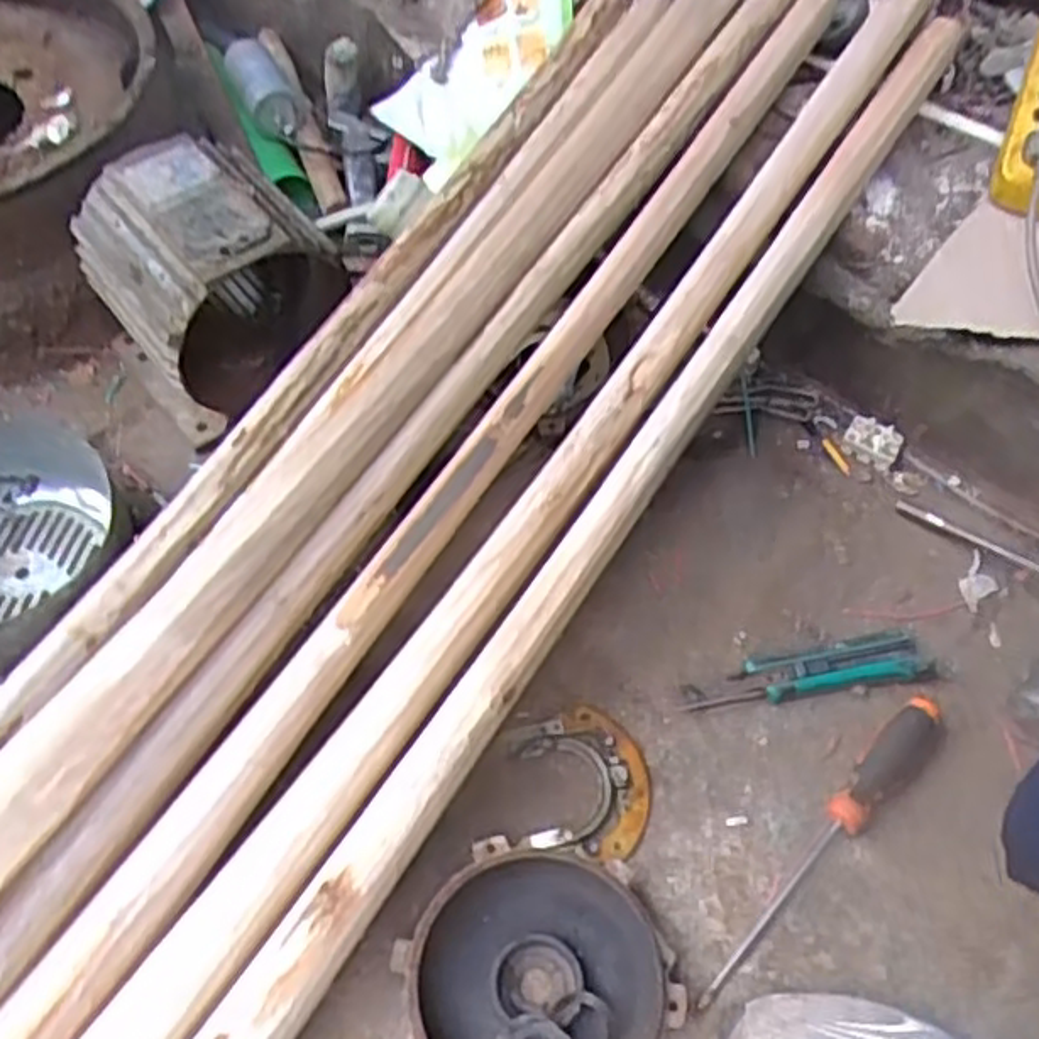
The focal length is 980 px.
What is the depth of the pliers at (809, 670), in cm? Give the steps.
Edge pixels: (682, 700), (935, 662)
Physical size across the view ≈ 18.4 cm
Size in the image = sqrt((935 - 682)^2 + (700 - 662)^2) = 256 px
Depth = focal length * physical size / size in the image = 980 * 18.4 / 256 = 70.4 cm
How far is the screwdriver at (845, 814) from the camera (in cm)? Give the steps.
Edge pixels: (935, 701), (702, 1011)
Physical size across the view ≈ 25.0 cm
Size in the image = sqrt((935 - 702)^2 + (1011 - 701)^2) = 388 px
Depth = focal length * physical size / size in the image = 980 * 25.0 / 388 = 63.1 cm
